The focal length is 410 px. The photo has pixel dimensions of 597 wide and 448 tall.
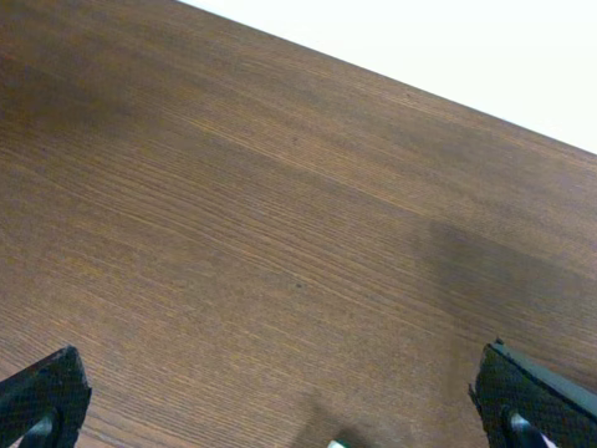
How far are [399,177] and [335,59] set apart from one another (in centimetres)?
15.8

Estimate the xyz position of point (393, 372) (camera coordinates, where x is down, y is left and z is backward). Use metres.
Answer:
(0.121, -0.077, -0.332)

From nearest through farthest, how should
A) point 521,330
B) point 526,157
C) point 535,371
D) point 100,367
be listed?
point 535,371, point 100,367, point 521,330, point 526,157

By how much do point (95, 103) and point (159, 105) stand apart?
6.2 cm

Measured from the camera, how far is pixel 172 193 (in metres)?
0.364

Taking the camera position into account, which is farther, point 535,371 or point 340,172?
point 340,172

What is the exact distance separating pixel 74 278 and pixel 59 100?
18.4cm

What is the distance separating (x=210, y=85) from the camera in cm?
41.5

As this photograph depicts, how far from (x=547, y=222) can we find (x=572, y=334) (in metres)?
0.109

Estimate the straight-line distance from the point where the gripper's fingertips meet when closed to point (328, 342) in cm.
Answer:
24.8

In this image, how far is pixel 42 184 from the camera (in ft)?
1.147

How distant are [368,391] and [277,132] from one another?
25.1 centimetres

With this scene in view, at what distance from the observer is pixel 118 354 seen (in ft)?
1.006

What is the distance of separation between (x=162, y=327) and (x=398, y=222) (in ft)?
0.753

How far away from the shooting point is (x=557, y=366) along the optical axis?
0.353m

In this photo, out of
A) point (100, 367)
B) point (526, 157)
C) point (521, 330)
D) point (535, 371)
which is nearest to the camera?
point (535, 371)

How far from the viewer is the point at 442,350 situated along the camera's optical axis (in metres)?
0.344

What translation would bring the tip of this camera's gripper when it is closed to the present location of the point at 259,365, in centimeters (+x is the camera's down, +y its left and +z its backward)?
(7.8, 2.7, -22.4)

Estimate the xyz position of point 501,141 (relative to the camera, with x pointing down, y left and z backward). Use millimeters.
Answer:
(-89, -218, -439)

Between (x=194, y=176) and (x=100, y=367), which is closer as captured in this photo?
(x=100, y=367)

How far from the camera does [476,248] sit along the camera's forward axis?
1.265 feet

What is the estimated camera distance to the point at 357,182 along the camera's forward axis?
0.395 m

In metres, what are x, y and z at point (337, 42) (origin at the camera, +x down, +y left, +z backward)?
(-0.196, -0.042, -0.438)

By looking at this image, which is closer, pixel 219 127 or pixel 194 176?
pixel 194 176

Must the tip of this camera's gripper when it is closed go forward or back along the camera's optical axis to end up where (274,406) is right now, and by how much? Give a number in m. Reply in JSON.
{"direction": "forward", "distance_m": 0.214}

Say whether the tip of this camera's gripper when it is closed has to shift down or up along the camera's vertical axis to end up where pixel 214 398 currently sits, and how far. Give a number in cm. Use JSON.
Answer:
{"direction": "down", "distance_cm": 9.9}

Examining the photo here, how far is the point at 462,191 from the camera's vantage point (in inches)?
16.06
